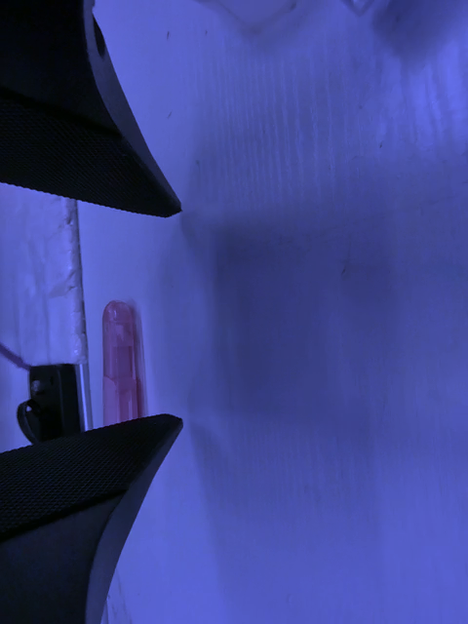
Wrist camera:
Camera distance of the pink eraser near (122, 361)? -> about 185 millimetres
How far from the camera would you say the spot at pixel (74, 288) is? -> about 239 millimetres
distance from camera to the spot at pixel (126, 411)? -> about 181 millimetres
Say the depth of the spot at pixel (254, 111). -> about 124 millimetres
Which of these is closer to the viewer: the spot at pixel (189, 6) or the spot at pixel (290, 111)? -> the spot at pixel (290, 111)
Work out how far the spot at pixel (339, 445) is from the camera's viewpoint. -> about 105 millimetres
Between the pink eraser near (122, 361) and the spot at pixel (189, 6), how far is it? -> about 151 millimetres
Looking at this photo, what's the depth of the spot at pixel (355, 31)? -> about 97 millimetres
